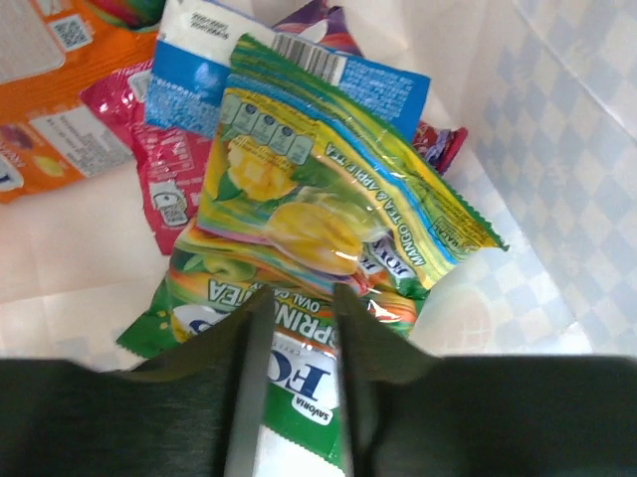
In a swap of the green-yellow packet @ (328,190) and the pink packet @ (164,183), is the pink packet @ (164,183)'s trip across the image toward the left or right? Right
To get the pink packet @ (164,183) out of the picture by the shortest sideways route, do I slide it right or left? Left
With pixel x increasing to the right, is the image centre's x minus the blue packet @ (190,89)'s x-coordinate positive or negative? Positive
